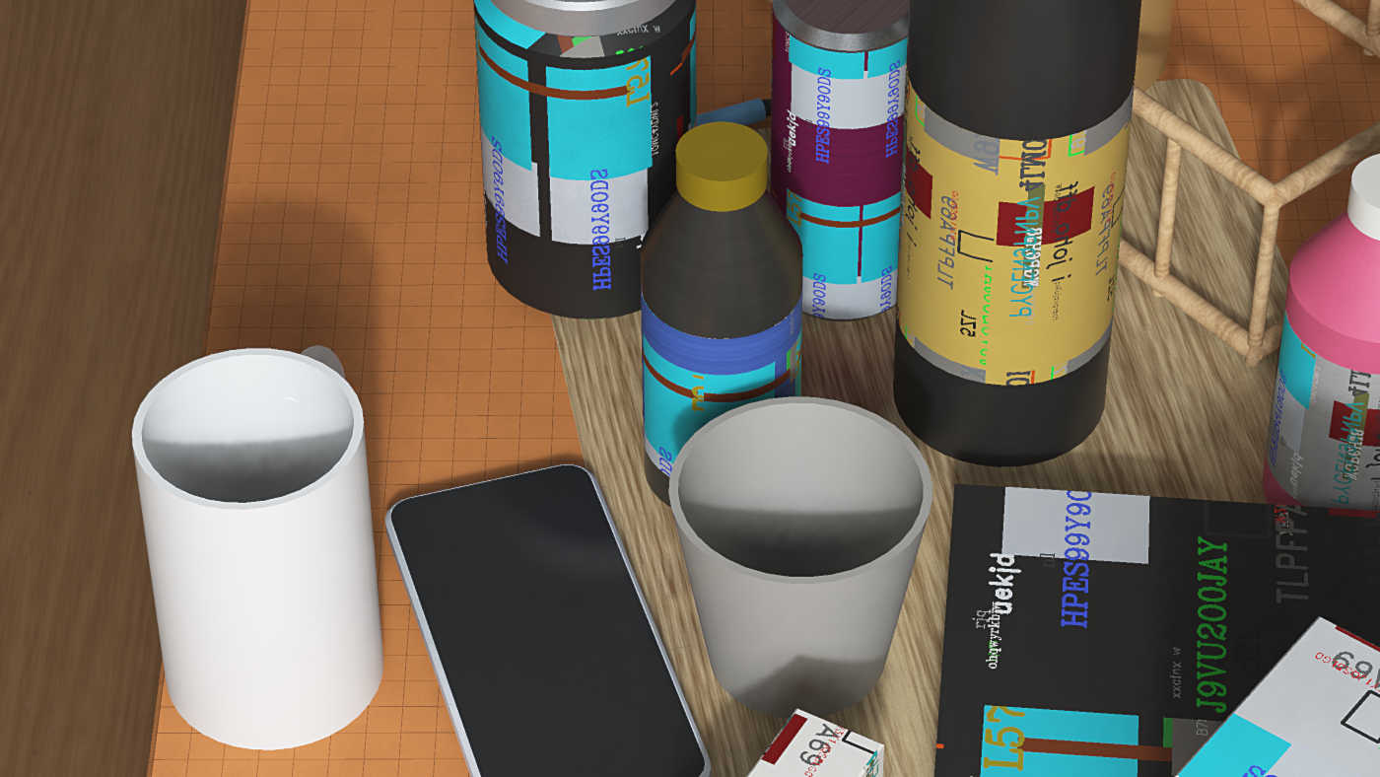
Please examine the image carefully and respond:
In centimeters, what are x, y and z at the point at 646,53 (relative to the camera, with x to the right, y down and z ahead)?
(-1.5, -11.5, 139.8)

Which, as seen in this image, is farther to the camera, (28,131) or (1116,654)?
(28,131)

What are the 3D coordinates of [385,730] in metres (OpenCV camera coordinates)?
(-0.100, 0.113, 1.341)

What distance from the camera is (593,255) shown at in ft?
4.769

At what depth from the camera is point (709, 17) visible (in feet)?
5.287

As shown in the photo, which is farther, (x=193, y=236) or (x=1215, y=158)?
(x=193, y=236)

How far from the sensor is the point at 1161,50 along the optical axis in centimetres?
157.3

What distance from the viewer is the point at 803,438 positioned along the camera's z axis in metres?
1.346

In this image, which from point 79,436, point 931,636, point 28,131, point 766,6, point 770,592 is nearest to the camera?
point 770,592

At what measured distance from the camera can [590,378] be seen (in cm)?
146.1

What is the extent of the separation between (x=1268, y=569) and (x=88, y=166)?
1.411 metres

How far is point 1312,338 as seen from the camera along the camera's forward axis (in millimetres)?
1344

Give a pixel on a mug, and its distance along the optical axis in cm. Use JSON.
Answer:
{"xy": [261, 568], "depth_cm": 127.6}

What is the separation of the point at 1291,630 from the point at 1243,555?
1.43 inches

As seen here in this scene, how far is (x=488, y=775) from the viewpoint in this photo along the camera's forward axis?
131.5 centimetres

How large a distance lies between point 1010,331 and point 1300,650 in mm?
302

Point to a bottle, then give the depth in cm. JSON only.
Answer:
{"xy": [716, 295], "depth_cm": 133.8}

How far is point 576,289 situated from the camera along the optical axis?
4.807ft

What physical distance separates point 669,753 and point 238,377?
186 mm
